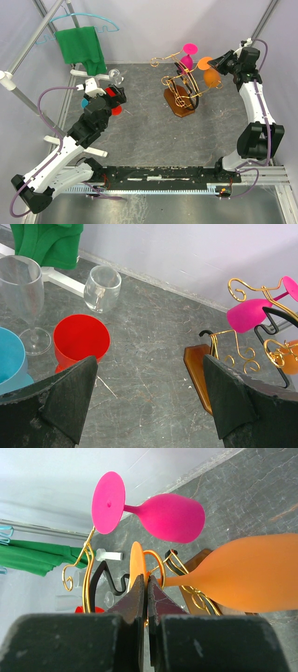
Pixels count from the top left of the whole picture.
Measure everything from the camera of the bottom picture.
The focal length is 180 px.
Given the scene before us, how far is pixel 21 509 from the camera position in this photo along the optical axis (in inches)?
26.07

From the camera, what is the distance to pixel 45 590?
856 mm

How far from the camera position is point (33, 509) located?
0.661 metres

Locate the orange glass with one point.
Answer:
(251, 571)

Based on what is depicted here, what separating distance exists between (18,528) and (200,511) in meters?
0.845

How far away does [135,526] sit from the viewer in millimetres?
657

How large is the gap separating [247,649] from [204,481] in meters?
0.483

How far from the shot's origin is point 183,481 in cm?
48.7

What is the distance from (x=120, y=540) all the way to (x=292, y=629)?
23.37 inches

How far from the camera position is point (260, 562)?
0.496 feet

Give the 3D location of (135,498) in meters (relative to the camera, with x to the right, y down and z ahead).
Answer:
(-0.043, -0.197, 0.574)

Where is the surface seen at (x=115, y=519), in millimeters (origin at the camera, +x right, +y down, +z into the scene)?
(-38, -46, 205)

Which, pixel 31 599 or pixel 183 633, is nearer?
pixel 183 633

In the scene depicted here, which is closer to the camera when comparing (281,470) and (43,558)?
(281,470)

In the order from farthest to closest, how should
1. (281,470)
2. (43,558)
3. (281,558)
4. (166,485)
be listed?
(43,558)
(166,485)
(281,470)
(281,558)

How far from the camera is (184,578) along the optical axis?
0.166 m

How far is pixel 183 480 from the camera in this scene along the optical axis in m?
0.485

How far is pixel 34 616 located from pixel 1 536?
1.952ft

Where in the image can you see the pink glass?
[172,518]
